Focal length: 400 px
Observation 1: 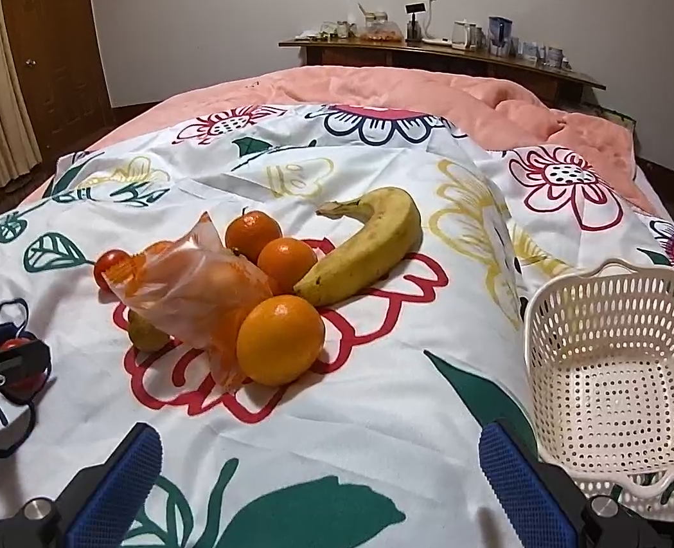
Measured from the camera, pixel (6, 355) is 144 mm away.
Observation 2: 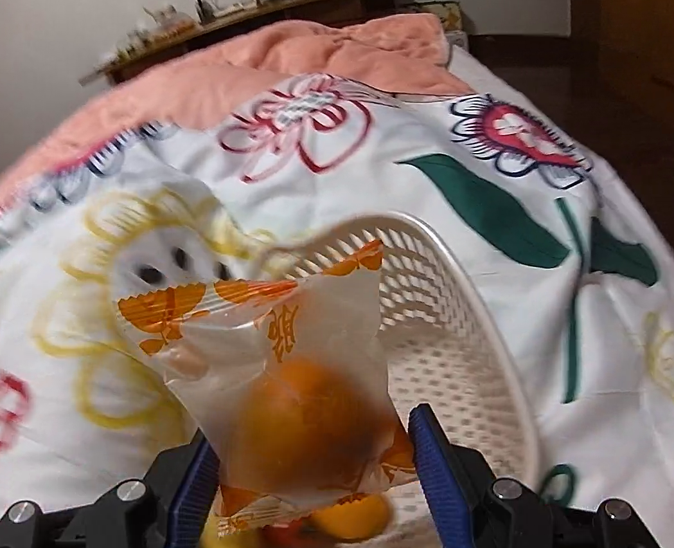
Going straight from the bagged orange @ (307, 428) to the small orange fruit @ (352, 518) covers 113 mm.
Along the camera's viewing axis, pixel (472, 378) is 192 mm out.
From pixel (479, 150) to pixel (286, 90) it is 242 mm.
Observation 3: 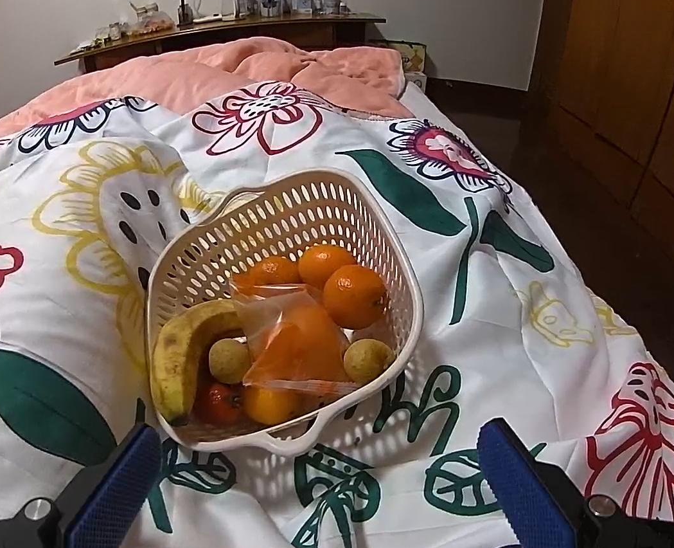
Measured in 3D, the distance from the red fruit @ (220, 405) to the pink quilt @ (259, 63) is 925 mm.
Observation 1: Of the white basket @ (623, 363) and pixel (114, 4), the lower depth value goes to the white basket @ (623, 363).
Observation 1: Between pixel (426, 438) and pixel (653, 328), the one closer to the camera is pixel (426, 438).
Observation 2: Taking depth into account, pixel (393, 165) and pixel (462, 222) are 83 mm apart.
